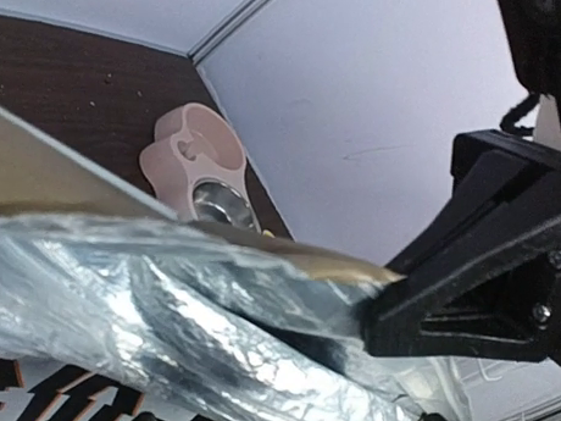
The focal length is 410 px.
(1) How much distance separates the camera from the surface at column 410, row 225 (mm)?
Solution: Estimated at 729 mm.
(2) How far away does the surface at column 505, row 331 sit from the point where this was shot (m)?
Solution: Depth: 0.114 m.
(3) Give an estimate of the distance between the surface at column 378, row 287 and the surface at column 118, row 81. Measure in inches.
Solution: ~23.7 in
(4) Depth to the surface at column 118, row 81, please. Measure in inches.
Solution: 23.1 in from the camera.
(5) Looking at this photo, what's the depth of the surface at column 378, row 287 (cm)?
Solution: About 10.2 cm.
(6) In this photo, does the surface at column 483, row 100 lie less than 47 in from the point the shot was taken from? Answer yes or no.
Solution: Yes
